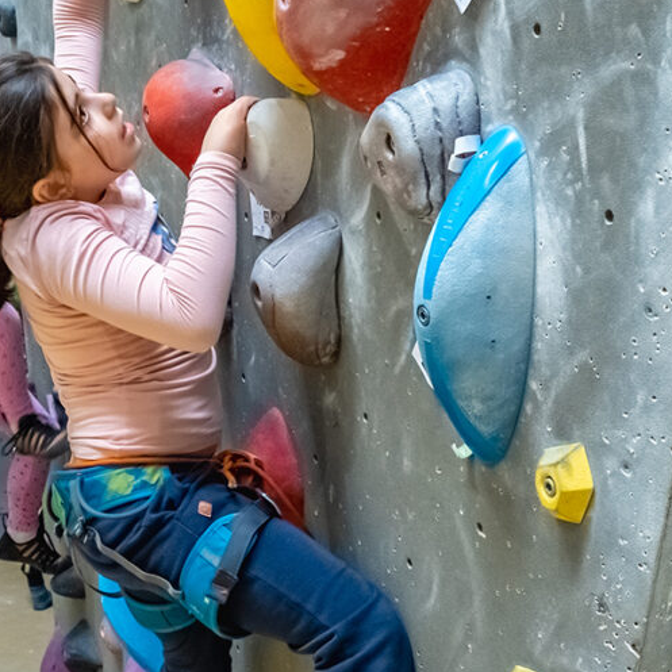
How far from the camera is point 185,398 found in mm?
1513

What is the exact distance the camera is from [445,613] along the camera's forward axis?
1.20 metres

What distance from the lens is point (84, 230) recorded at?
1337 millimetres

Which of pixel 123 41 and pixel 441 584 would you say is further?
pixel 123 41

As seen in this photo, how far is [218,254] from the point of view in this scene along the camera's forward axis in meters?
1.30

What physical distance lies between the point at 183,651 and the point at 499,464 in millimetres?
678

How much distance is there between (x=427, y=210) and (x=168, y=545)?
0.56m

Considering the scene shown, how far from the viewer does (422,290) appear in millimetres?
995

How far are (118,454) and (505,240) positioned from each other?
0.70 m

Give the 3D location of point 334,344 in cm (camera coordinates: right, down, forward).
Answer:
(0, 1, 131)

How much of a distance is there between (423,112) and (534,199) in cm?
13

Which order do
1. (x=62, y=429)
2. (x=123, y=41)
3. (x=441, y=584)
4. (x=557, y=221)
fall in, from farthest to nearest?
(x=62, y=429) > (x=123, y=41) > (x=441, y=584) > (x=557, y=221)

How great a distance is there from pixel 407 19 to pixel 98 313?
504 mm

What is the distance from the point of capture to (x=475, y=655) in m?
1.16

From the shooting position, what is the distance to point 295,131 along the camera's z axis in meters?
1.30

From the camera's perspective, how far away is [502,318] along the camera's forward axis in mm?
971

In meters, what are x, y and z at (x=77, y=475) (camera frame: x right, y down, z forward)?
(-0.32, 0.17, 1.49)

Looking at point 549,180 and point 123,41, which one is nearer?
point 549,180

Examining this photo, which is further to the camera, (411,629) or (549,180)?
(411,629)

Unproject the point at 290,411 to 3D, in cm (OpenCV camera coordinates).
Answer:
(-6, 10, 147)

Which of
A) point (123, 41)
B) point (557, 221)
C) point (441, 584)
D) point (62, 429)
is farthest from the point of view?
point (62, 429)

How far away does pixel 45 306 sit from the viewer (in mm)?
1436

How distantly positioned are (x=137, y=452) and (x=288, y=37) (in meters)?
0.61
